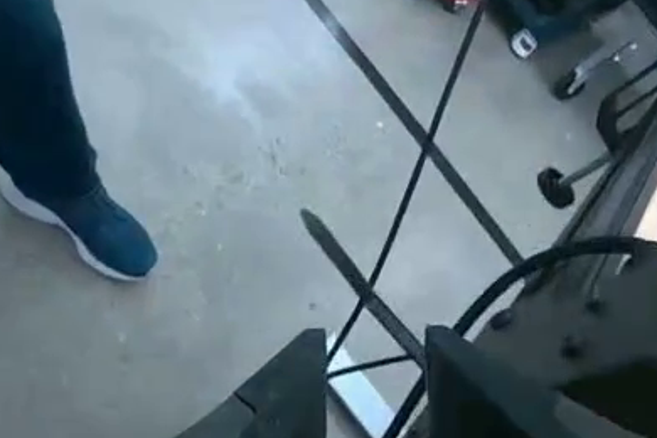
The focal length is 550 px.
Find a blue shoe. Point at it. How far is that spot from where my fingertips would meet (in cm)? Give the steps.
Where the fingertips would meet: pixel (377, 342), depth ≈ 10.9 cm
Blue shoe: pixel (113, 245), depth ≈ 83.6 cm
Ahead = object depth - fingertip depth = 83.6 - 10.9 = 72.7 cm
Right of the fingertips ≈ -33.4 cm
Down from the fingertips ≈ -2.5 cm
Total distance = √(ahead² + right² + down²) = √(72.7² + (-33.4)² + (-2.5)²) = 80.0 cm
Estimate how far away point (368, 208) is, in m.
1.244
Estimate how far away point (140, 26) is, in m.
1.138
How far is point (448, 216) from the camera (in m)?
1.383
